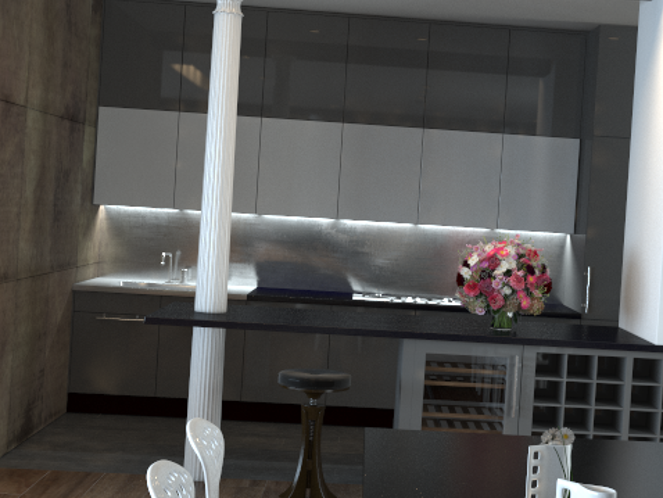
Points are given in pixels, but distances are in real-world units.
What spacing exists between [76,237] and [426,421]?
3377 mm

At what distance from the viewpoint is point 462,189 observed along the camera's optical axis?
9132 mm

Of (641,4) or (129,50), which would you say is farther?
(129,50)

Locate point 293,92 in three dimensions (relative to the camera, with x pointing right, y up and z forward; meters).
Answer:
(-0.28, 1.16, 9.14)

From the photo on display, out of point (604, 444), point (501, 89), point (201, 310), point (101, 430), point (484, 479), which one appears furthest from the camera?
point (501, 89)

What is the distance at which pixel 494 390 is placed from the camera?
6547 millimetres

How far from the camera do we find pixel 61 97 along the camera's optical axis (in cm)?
817

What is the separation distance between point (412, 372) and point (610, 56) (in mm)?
3316

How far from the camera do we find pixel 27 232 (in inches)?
298

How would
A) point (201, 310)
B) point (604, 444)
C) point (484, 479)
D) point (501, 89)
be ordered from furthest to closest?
point (501, 89) → point (201, 310) → point (604, 444) → point (484, 479)

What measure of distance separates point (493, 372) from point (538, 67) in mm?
3316

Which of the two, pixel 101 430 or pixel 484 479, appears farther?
pixel 101 430

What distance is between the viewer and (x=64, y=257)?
8525mm

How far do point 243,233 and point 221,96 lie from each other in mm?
2765

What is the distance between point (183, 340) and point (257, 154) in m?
1.47

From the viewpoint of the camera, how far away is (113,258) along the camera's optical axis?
960cm

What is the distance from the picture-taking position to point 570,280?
9.25 m

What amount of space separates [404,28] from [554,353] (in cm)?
345

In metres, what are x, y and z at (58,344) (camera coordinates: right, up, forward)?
(-1.82, -0.64, 8.53)

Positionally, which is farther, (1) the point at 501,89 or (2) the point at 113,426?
(1) the point at 501,89

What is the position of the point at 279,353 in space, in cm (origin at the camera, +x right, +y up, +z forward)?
(-36, -74, 880)

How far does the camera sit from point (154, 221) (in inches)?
377

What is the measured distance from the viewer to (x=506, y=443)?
180 inches
